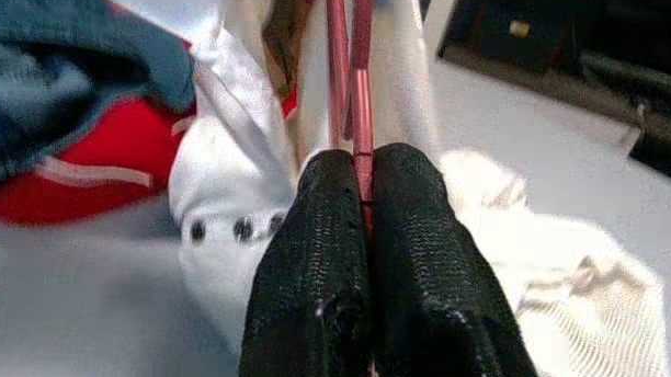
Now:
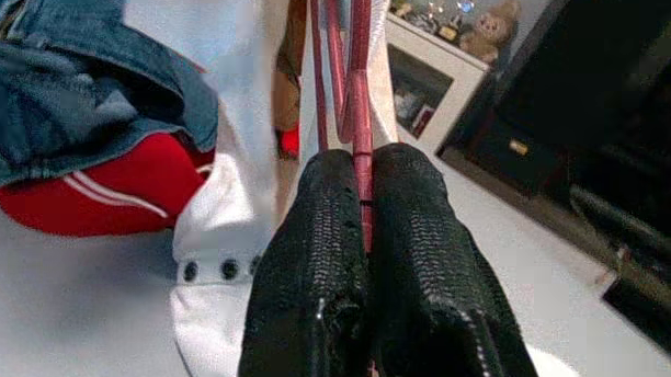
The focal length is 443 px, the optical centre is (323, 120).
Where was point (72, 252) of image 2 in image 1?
[70, 238]
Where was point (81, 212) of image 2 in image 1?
[64, 197]
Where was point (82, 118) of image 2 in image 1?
[34, 104]
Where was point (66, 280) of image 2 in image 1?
[69, 265]
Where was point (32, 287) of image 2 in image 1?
[35, 281]
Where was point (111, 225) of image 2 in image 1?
[101, 203]
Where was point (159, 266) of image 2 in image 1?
[162, 231]
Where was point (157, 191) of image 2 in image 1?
[135, 158]
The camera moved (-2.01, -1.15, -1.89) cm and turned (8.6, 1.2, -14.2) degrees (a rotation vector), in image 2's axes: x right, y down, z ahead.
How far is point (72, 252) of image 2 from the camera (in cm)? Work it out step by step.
Match in image 1: (70, 238)
Lens distortion: small
With the camera's turn undone = (70, 238) rotated by (-8.6, -1.2, 14.2) degrees = (16, 242)
Shift in x = 16 - 72 = -56 px
Pixels from centre = 16 - 323 = -307 px
Depth = (focal length · move right - pixels from centre · move ahead) / shift = (443 · (-2.01) - (-307) · (-1.89)) / (-56) = (-890.43 - 580.23) / (-56) = -1470.66 / (-56) = 26.3 cm
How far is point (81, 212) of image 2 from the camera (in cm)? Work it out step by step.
Match in image 1: (64, 197)
Lens distortion: small
With the camera's turn undone = (64, 197) rotated by (-8.6, -1.2, 14.2) degrees = (24, 198)
Shift in x = 24 - 81 = -57 px
Pixels from centre = 24 - 323 = -299 px
Depth = (focal length · move right - pixels from centre · move ahead) / shift = (443 · (-2.01) - (-299) · (-1.89)) / (-57) = (-890.43 - 565.11) / (-57) = -1455.54 / (-57) = 25.5 cm
